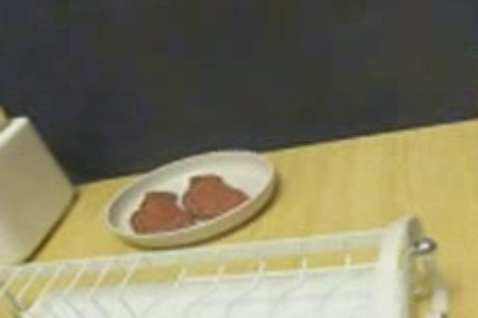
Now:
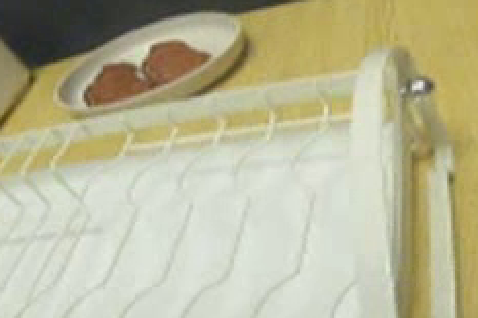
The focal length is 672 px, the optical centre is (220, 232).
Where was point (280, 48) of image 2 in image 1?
[306, 189]
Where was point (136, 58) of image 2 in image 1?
[177, 188]
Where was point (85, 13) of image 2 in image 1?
[130, 137]
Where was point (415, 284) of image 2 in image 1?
out of view
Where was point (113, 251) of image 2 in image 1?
out of view
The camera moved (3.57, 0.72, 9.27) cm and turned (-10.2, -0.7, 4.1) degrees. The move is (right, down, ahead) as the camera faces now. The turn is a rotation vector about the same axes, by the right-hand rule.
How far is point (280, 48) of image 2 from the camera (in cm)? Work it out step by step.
Match in image 1: (306, 189)
Lens distortion: too large to triangulate
Depth by eye ≈ 59.4 cm
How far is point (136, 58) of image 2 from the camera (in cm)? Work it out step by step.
Match in image 1: (177, 188)
Lens distortion: too large to triangulate
Depth by eye ≈ 67.4 cm
